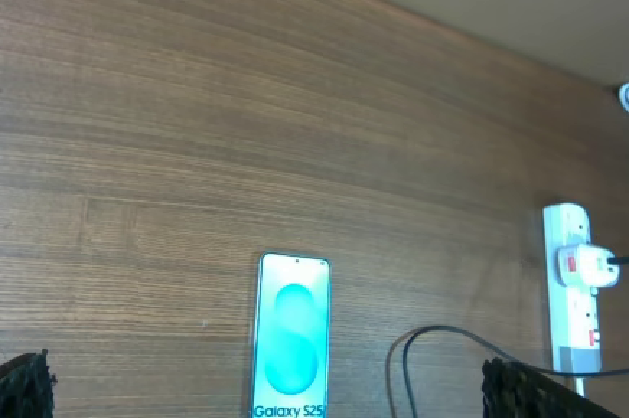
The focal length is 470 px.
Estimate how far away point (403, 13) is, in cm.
55.4
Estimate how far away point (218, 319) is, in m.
0.393
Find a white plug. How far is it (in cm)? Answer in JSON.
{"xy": [586, 271], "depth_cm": 52.2}
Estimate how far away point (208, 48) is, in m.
0.438
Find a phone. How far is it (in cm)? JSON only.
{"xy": [295, 276], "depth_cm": 42.0}
